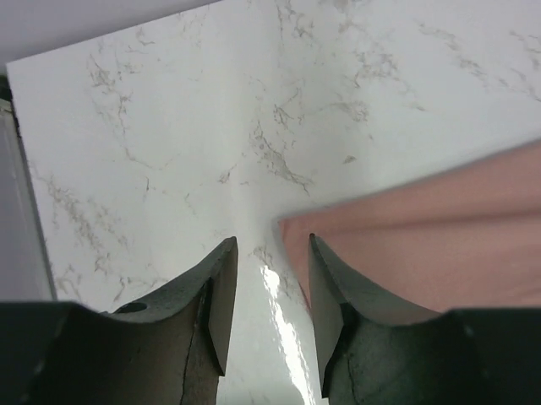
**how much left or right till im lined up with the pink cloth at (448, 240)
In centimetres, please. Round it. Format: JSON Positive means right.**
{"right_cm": 15}

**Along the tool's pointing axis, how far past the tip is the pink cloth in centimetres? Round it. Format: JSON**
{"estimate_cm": 7}

